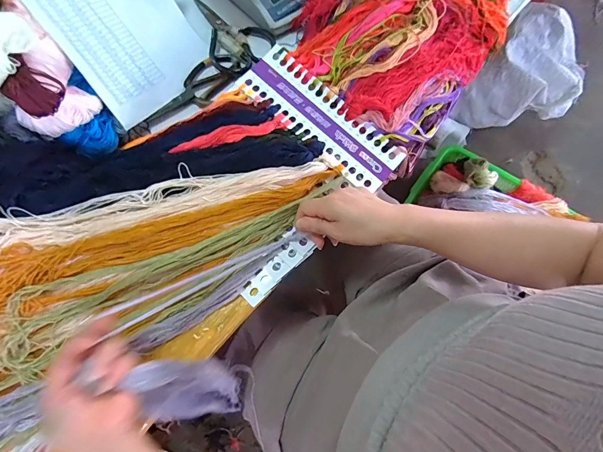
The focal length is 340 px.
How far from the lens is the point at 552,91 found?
3.161 ft

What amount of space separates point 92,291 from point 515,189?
1.09m

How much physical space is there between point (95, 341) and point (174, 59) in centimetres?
44.4

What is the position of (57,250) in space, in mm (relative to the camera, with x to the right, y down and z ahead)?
(-303, 31, 431)

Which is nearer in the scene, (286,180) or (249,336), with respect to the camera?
(286,180)

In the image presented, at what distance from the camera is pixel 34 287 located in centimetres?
42.1

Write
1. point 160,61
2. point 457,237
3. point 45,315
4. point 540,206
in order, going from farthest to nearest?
point 540,206, point 160,61, point 45,315, point 457,237

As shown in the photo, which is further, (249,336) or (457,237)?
(249,336)

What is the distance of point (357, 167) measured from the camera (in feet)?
1.52

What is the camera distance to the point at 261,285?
445 mm

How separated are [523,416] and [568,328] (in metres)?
0.07

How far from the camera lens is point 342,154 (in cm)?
46.6

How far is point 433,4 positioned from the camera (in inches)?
20.33

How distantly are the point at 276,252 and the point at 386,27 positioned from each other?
363 mm

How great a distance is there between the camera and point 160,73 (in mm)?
552

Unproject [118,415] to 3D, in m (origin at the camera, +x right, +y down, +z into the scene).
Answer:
(-0.170, 0.177, 0.323)

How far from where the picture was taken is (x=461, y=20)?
0.53 meters

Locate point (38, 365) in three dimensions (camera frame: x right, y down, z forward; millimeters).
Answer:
(-322, 172, 426)

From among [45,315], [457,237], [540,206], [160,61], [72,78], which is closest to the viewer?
[457,237]

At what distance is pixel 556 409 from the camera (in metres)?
0.20

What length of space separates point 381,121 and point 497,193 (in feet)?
1.94

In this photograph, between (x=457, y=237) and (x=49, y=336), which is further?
(x=49, y=336)

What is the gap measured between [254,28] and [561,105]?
0.92 metres
